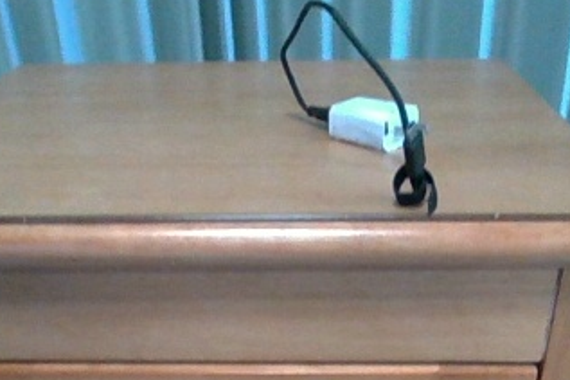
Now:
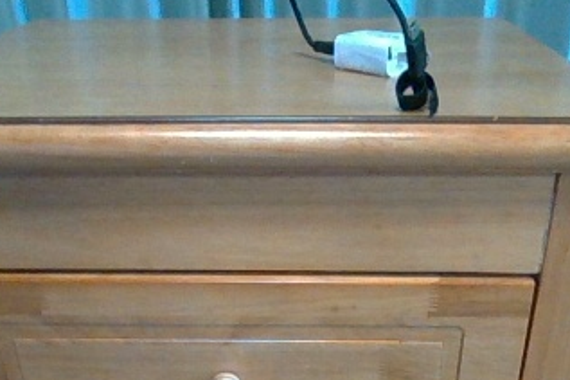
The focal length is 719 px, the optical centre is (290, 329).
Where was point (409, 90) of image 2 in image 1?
[406, 185]
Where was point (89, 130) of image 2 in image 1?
[75, 229]
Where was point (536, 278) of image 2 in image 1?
[539, 365]
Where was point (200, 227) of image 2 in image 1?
[192, 320]
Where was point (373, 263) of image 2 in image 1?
[371, 354]
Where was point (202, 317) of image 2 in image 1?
out of view
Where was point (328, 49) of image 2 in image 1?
[322, 116]
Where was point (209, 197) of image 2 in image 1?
[201, 291]
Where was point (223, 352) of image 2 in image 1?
out of view
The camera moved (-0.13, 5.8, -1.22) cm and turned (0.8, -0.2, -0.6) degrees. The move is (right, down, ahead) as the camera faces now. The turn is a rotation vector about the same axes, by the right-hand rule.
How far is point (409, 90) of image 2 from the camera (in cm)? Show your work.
In image 1: (406, 185)
Lens distortion: small
Without the rotation = (406, 185) rotated by (-0.8, 0.2, 0.6) degrees = (410, 197)
Parallax in y = 197 - 90 = 107 px
Pixels from centre = 197 - 329 = -132 px
Depth = (focal length * move down - pixels from centre * move ahead) / parallax = (719 * 5.8 - (-132) * (-1.22)) / 107 = (4170.2 - 161.04) / 107 = 4009.16 / 107 = 37.5 cm
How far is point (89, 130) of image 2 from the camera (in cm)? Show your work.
In image 1: (75, 229)
Lens distortion: small
Without the rotation = (75, 229) rotated by (-0.8, 0.2, 0.6) degrees = (79, 237)
Parallax in y = 237 - 130 = 107 px
Pixels from centre = 237 - 329 = -92 px
Depth = (focal length * move down - pixels from centre * move ahead) / parallax = (719 * 5.8 - (-92) * (-1.22)) / 107 = (4170.2 - 112.24) / 107 = 4057.96 / 107 = 37.9 cm
